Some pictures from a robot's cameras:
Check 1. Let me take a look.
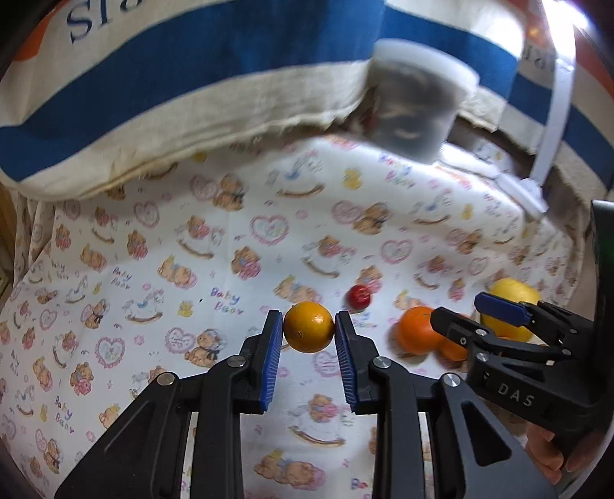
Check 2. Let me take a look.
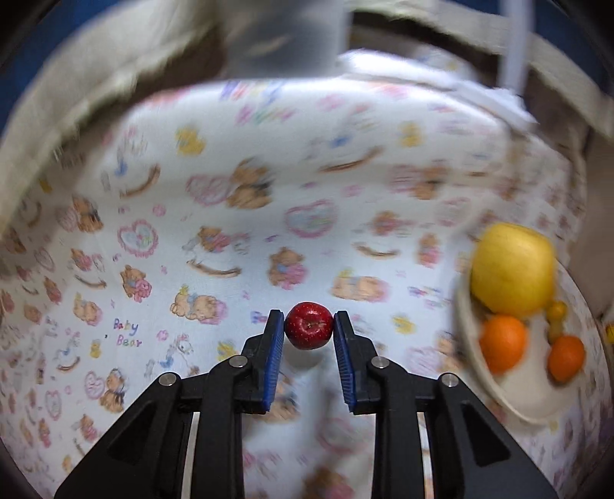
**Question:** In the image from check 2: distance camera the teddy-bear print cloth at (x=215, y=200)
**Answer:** 6 inches

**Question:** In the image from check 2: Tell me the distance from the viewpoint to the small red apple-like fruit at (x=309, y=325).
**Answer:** 5 inches

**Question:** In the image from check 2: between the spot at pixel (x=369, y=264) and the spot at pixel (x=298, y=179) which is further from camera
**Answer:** the spot at pixel (x=369, y=264)

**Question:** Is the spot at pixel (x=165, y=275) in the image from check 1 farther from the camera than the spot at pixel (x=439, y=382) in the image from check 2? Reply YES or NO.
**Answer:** YES

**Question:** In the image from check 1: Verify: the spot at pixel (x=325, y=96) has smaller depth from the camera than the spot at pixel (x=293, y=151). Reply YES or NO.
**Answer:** YES

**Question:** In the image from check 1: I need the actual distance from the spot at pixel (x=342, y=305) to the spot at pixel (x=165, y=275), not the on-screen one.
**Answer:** 8 inches

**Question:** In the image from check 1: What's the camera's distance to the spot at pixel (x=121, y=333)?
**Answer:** 6 inches

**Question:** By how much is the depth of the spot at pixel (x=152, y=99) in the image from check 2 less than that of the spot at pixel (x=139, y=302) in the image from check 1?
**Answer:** 4 inches

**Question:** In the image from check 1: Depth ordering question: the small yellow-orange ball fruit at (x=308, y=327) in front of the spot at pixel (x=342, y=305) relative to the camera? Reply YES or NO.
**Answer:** YES

